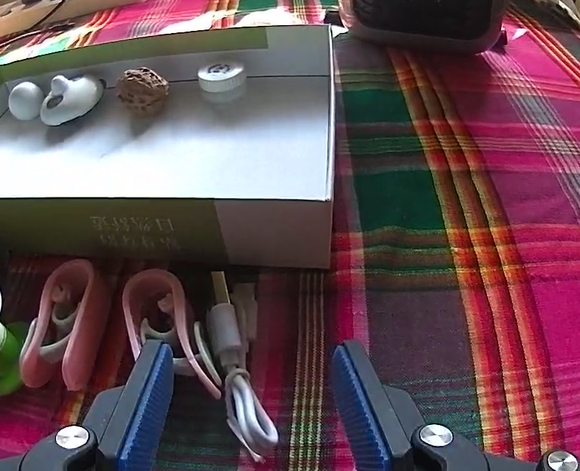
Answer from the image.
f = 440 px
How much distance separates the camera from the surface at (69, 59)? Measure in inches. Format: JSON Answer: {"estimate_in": 10}
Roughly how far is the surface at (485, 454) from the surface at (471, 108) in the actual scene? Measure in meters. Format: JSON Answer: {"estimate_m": 0.21}
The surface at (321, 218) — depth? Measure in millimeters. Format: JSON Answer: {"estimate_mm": 143}
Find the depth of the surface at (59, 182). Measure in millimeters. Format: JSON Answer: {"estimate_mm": 209}
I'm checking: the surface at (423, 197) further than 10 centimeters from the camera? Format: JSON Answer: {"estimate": true}
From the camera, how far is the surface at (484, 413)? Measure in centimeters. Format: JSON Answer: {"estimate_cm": 12}
